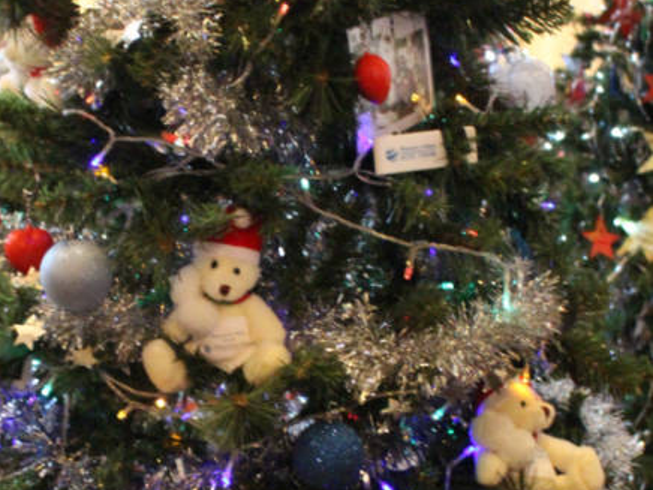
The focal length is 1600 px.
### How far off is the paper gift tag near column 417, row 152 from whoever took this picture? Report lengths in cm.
149.8

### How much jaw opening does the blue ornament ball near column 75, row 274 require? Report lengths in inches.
2.6

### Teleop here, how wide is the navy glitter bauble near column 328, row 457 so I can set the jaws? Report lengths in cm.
6.6

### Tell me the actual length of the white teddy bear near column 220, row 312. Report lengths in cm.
17.1

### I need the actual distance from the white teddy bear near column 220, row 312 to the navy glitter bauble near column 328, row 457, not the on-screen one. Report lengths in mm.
169

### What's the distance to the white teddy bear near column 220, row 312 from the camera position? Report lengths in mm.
1488

